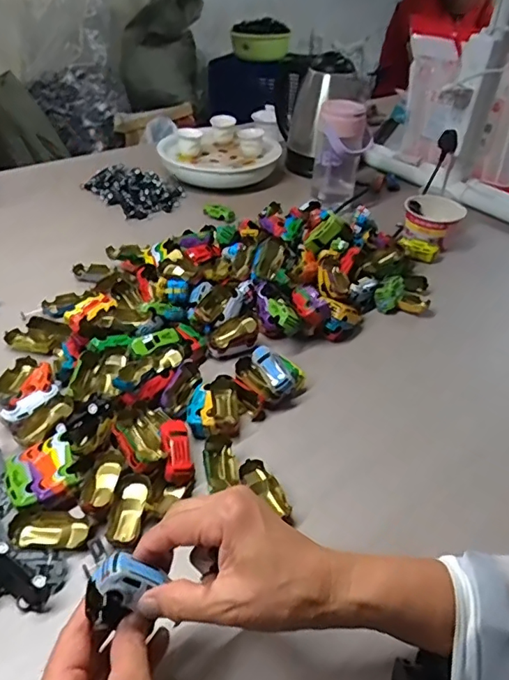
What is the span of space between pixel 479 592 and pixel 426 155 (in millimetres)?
941

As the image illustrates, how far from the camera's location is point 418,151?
41.71 inches

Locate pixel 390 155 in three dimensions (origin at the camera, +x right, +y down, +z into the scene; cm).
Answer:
(28.6, -38.7, 106.6)

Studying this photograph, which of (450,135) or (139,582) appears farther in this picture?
(450,135)

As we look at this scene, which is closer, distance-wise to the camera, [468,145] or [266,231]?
[266,231]

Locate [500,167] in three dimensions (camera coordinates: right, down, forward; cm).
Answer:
(45.1, -31.7, 93.3)

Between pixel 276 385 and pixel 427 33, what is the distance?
75.9 centimetres

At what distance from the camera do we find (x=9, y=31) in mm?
2030

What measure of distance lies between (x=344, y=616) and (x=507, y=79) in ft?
2.786

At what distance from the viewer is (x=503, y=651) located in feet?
1.001

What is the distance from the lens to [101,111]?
7.470 ft

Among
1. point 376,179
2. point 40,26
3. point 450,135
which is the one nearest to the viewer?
point 450,135

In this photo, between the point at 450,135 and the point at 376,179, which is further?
the point at 376,179

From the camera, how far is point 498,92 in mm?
840

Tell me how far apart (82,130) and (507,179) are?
1879 mm

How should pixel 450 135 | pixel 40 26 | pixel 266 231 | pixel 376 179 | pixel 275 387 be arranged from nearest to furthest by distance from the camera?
pixel 275 387, pixel 266 231, pixel 450 135, pixel 376 179, pixel 40 26

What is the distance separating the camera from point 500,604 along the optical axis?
31.1cm

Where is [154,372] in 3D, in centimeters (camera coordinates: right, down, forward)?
(-11.3, 3.7, 57.6)

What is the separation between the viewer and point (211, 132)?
3.580 ft

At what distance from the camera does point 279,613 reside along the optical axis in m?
0.286

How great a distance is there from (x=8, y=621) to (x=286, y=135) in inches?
40.47

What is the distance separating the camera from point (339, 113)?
2.759ft

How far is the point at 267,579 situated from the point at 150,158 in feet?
2.954
